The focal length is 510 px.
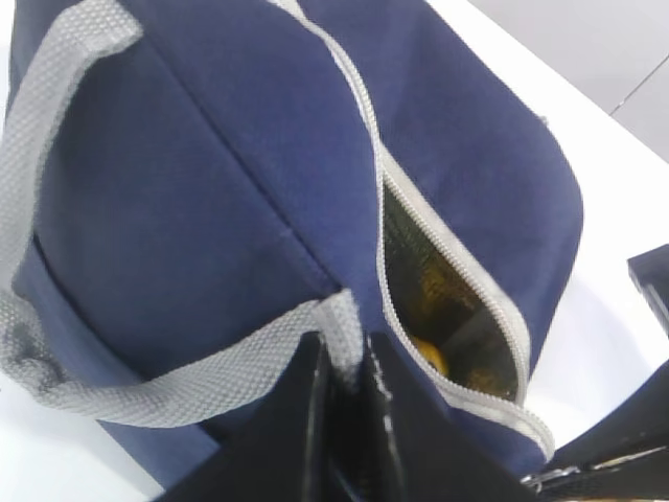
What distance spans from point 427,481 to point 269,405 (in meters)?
0.031

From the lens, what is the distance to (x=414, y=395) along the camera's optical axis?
0.290ft

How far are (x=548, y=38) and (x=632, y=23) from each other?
4.42 inches

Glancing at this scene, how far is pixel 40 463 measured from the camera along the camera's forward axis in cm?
24.2

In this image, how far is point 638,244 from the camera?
57.6cm

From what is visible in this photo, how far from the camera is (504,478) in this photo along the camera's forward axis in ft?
0.233

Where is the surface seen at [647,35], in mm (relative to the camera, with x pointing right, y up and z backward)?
(425, 270, -704)

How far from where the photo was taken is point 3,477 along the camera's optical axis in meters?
0.233

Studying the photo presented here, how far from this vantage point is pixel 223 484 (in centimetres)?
6.8

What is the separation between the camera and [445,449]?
0.255 feet

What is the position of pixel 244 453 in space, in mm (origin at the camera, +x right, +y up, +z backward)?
(-13, -32, -77)

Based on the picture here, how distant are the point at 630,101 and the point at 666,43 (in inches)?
3.48

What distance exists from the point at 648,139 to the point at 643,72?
9.8cm

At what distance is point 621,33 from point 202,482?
2.737ft

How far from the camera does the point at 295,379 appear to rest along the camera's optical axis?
0.091 metres

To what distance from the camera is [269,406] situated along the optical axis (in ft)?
0.287

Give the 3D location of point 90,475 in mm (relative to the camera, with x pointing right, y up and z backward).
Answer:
(-116, -115, -247)

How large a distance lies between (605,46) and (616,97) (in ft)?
0.250
